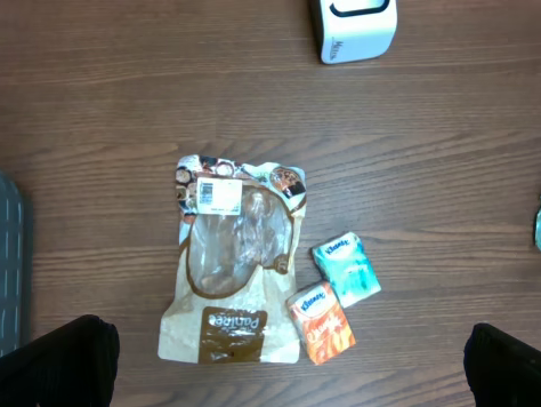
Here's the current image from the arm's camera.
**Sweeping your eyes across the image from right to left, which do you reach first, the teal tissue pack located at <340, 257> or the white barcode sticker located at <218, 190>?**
the teal tissue pack

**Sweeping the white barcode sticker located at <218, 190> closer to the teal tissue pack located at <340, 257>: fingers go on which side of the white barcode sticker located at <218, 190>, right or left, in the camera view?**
left

